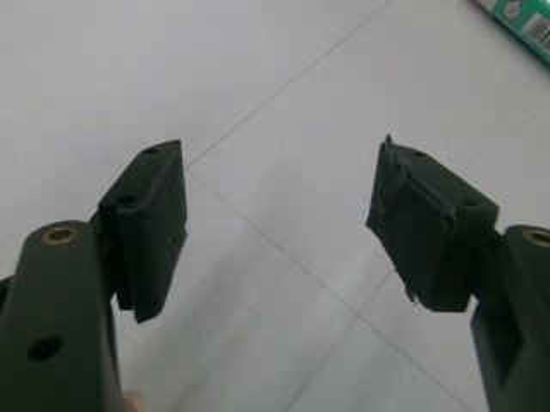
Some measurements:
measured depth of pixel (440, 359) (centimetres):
14
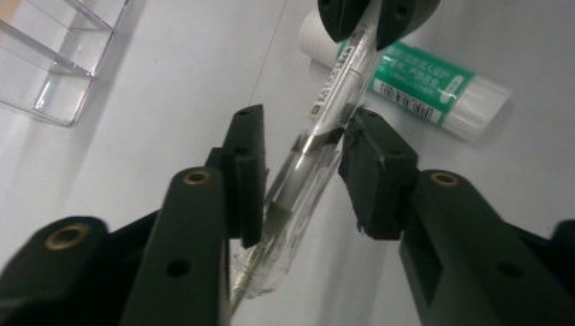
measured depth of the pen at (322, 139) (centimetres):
9
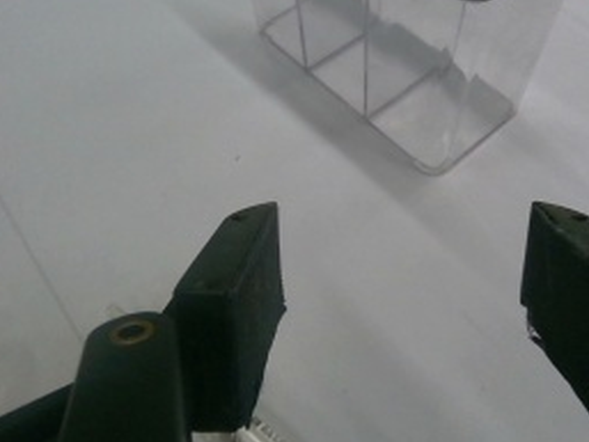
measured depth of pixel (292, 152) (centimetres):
22
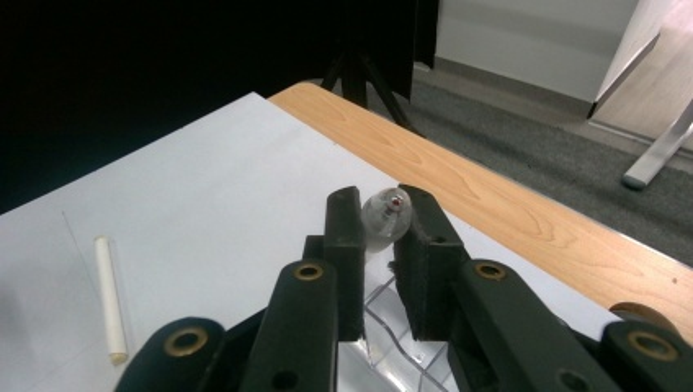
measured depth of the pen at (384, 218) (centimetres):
9
